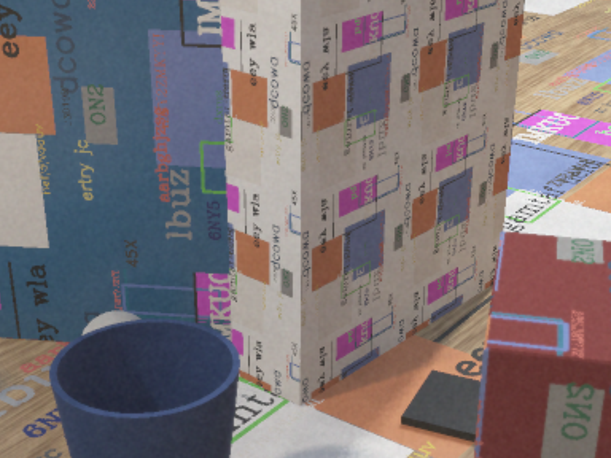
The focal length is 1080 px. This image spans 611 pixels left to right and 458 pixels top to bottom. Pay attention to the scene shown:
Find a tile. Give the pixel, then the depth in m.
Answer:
(446,406), 0.584 m

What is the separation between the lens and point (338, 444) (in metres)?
0.560

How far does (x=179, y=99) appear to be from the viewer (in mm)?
583

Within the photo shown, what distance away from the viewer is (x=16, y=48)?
0.582 m

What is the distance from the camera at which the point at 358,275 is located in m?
0.600

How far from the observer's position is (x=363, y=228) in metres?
0.590

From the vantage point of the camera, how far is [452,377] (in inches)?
24.04

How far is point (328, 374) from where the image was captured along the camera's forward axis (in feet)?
1.983

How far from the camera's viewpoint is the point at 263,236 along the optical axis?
56.8cm

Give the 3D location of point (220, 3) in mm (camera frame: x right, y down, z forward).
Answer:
(-44, -115, 559)
